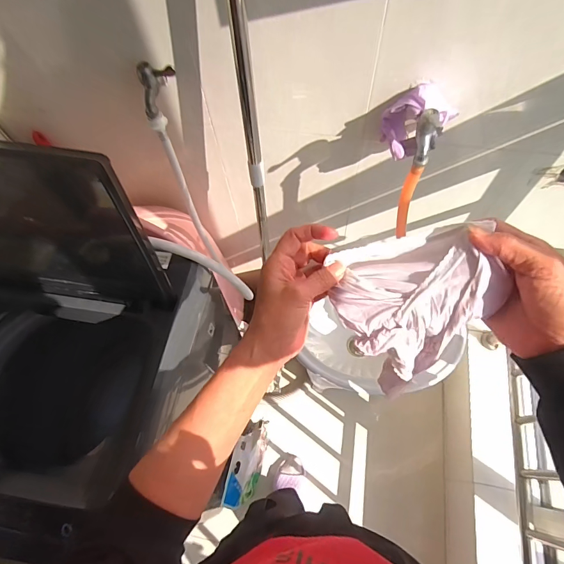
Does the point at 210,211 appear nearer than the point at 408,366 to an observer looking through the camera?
No

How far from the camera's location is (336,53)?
0.567 meters

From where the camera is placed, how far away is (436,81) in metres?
0.574

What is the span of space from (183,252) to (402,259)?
390 mm

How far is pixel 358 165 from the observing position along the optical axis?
0.758m

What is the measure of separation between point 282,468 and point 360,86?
1192 millimetres

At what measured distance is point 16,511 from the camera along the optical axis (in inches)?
19.53

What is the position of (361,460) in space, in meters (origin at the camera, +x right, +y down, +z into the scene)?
(0.288, 0.644, 1.287)

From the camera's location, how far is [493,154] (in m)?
0.673

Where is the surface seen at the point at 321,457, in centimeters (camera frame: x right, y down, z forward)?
(14.4, 64.2, 130.0)

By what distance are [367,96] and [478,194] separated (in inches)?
13.50

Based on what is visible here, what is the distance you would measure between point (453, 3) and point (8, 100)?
951 millimetres

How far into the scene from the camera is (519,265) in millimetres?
273

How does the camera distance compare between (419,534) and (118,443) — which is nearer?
(118,443)

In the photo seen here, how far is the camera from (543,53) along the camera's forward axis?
50.6 cm

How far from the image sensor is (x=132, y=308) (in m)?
0.622

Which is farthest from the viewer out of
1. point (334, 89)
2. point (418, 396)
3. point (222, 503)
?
point (418, 396)

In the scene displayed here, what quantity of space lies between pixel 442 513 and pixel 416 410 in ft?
1.087

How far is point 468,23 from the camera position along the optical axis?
0.499 metres

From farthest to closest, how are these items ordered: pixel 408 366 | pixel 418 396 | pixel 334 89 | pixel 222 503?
pixel 418 396, pixel 222 503, pixel 334 89, pixel 408 366

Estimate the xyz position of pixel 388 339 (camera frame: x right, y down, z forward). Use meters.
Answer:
(0.100, 0.054, 0.334)

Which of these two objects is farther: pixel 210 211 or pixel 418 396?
pixel 418 396

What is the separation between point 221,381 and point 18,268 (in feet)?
2.196
